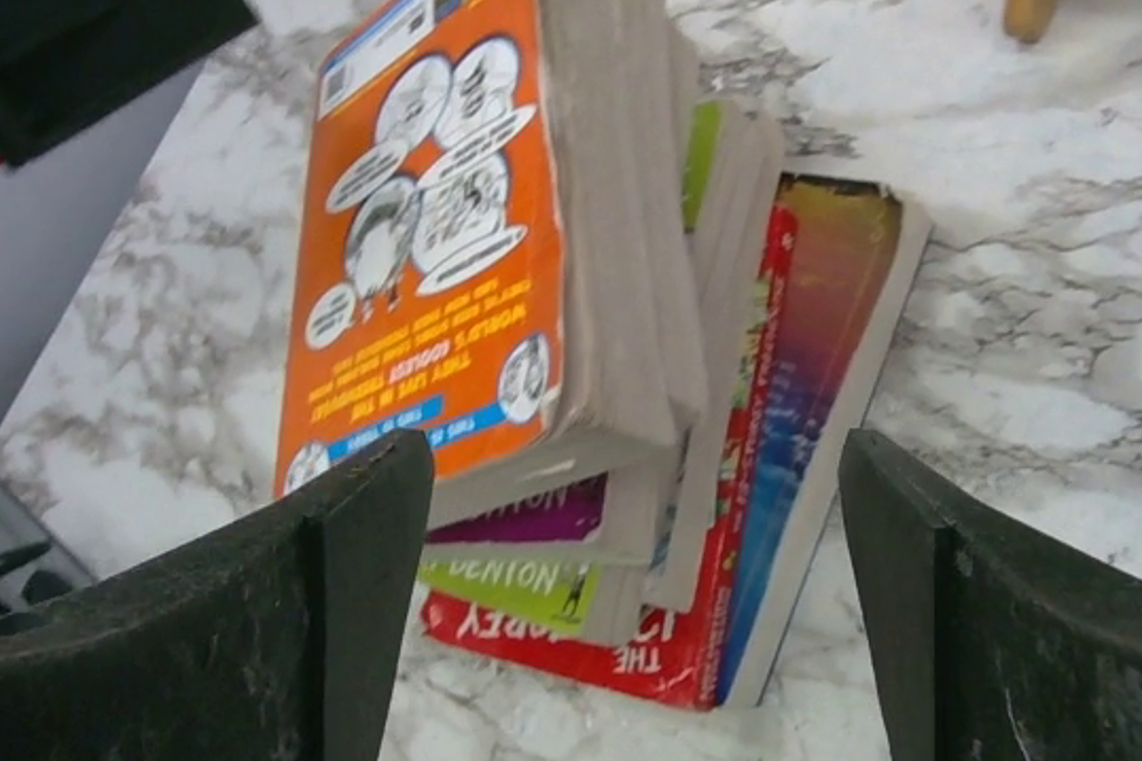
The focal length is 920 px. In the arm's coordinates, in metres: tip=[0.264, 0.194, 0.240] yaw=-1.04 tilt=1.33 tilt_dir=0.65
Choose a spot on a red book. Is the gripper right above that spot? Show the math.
Red book: at (662, 666)
Spot straight below the gripper: (935, 610)
Error right in the image: about -0.090 m
Error up in the image: about -0.018 m
Image right, in the arm's axes = (cos(yaw), sin(yaw)) = (cos(-1.04), sin(-1.04)) = (0.506, -0.862)
Image up, in the arm's axes = (-sin(yaw), cos(yaw)) = (0.862, 0.506)
Move = error right * image right + error up * image up = -0.090 * (0.506, -0.862) + (-0.018) * (0.862, 0.506) = (-0.061, 0.068) m
Goal = tip + move = (0.264, 0.194) + (-0.061, 0.068) = (0.203, 0.262) m
Length of the move = sqrt((-0.061)^2 + 0.068^2) = 0.091 m
Lined up (within 0.02 m)? 0.091 >= 0.02, so no
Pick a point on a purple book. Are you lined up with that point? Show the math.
Purple book: at (556, 516)
Spot straight below the gripper: (935, 610)
Error right in the image: about -0.084 m
Error up in the image: about 0.019 m
Image right, in the arm's axes = (cos(yaw), sin(yaw)) = (cos(-1.04), sin(-1.04)) = (0.506, -0.862)
Image up, in the arm's axes = (-sin(yaw), cos(yaw)) = (0.862, 0.506)
Move = error right * image right + error up * image up = -0.084 * (0.506, -0.862) + 0.019 * (0.862, 0.506) = (-0.026, 0.082) m
Goal = tip + move = (0.264, 0.194) + (-0.026, 0.082) = (0.238, 0.276) m
Length of the move = sqrt((-0.026)^2 + 0.082^2) = 0.086 m
Lined up (within 0.02 m)? 0.086 >= 0.02, so no
